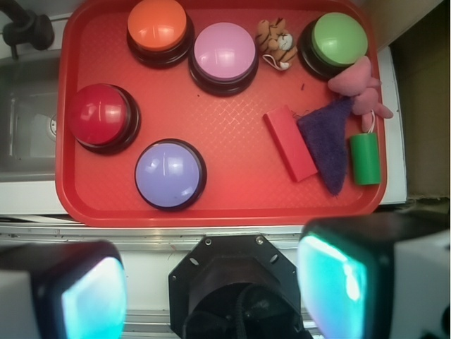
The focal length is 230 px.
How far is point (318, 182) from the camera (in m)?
0.29
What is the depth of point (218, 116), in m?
0.29
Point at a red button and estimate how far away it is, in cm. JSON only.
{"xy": [103, 116], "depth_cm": 25.5}
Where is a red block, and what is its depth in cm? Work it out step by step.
Location: (290, 143)
Edge pixels: (275, 110), (307, 177)
Apparent size = √((307 - 275)² + (177 - 110)²) = 74 px
Physical size ≈ 8.8 cm
Depth = focal length × physical size / apparent size = 230 × 8.8 / 74 = 27.4 cm
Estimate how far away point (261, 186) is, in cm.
28.7
